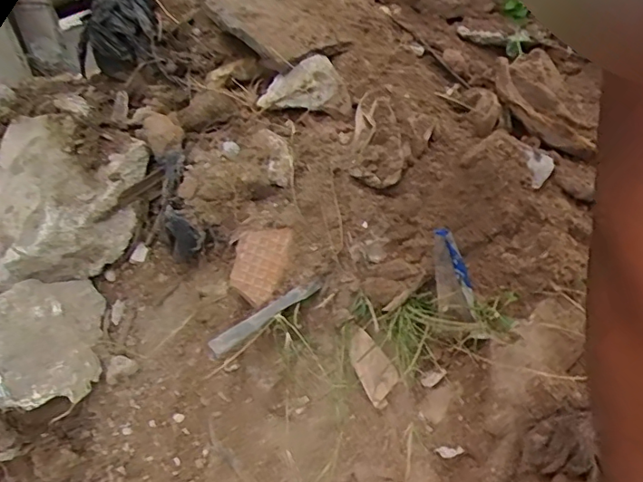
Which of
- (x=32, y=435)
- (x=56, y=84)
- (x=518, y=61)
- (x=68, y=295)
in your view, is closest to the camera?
(x=32, y=435)

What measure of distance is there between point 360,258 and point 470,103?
0.768ft

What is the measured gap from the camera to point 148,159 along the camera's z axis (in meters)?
0.592

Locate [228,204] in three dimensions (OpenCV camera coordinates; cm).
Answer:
(-9.5, -3.7, 54.5)

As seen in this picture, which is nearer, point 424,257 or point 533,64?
point 424,257

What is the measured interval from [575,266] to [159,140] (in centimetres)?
45.4

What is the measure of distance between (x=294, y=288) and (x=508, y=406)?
0.786 feet

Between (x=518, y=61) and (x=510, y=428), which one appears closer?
(x=510, y=428)

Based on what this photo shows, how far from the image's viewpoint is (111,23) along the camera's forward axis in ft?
2.121

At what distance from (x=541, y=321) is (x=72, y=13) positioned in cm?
94.2

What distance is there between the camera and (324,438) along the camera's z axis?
0.499m

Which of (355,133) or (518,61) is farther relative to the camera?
(518,61)

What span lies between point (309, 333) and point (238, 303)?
0.259 ft

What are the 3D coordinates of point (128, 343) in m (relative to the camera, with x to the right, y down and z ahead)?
(-0.202, 0.108, 0.558)

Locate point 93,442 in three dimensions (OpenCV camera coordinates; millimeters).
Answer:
(-223, 198, 523)

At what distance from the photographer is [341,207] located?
54.0 centimetres

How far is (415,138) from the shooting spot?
22.10 inches

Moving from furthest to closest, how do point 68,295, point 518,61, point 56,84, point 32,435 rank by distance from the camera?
point 56,84 > point 518,61 > point 68,295 > point 32,435

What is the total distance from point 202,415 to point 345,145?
306mm

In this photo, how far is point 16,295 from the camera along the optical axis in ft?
1.708

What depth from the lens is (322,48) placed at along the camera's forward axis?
59.0cm

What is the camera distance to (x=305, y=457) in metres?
0.494

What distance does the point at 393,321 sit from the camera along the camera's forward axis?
0.506 meters
